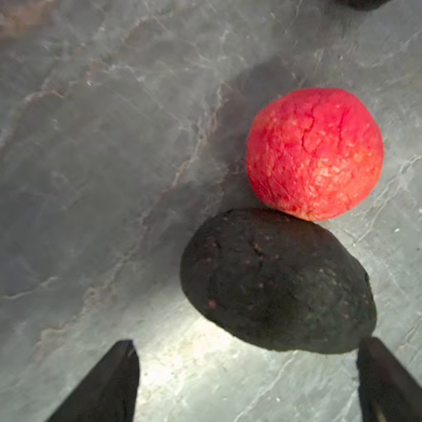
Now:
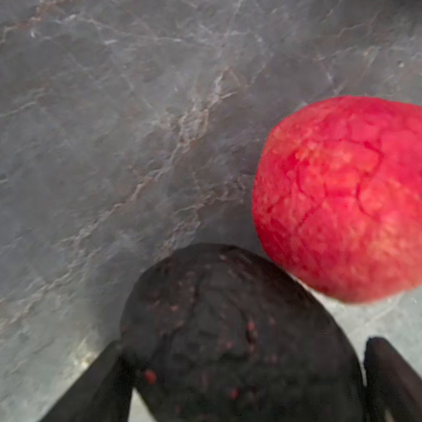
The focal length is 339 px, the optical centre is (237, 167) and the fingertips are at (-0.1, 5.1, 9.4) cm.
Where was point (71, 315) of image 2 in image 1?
[145, 276]
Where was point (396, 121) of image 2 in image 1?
[322, 98]
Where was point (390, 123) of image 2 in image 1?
[319, 100]
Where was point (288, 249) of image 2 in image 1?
[269, 187]
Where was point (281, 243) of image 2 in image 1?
[265, 185]
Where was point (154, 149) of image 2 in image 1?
[183, 146]
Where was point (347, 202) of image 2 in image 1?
[297, 148]
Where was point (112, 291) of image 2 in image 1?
[171, 253]
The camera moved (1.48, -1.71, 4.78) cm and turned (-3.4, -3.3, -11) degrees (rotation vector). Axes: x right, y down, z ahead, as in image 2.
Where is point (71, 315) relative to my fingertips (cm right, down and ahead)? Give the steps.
Same point in image 1: (145, 276)
Lens distortion: small
With the camera's turn undone = (145, 276) rotated by (3.4, 3.3, 11) degrees = (150, 236)
Parallax in x = 150 - 71 = 79 px
Pixels from centre = 150 - 237 = -87 px
Depth = (focal length * move right - pixels from centre * move ahead) / parallax = (339 * 1.48 - (-87) * 4.78) / 79 = (501.72 - (-415.86)) / 79 = 917.58 / 79 = 11.6 cm
Right of the camera: about -5.7 cm
Down from the camera: about 4.8 cm
From the fingertips = (right, down, depth) - fingertips = (-5.7, 4.8, 11.6) - (-0.1, 5.1, 9.4) = (-5.6, -0.3, 2.2) cm
If I closed now, would that point be between the fingertips? no
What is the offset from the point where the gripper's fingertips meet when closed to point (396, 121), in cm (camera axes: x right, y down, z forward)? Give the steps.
Same point in image 1: (322, 98)
Lens distortion: small, but non-square pixels can throw off triangulation
Depth by eye: about 7.9 cm
Right of the camera = (x - centre x) * depth / focal length = (396 - 237) * 7.9 / 339 = 3.7 cm
Down from the camera = (y - centre y) * depth / focal length = (121 - 167) * 7.9 / 339 = -1.1 cm
From the fingertips = (right, down, depth) - fingertips = (3.7, -1.1, 7.9) - (-0.1, 5.1, 9.4) = (3.8, -6.2, -1.5) cm
If I closed now, would that point be between the fingertips? no
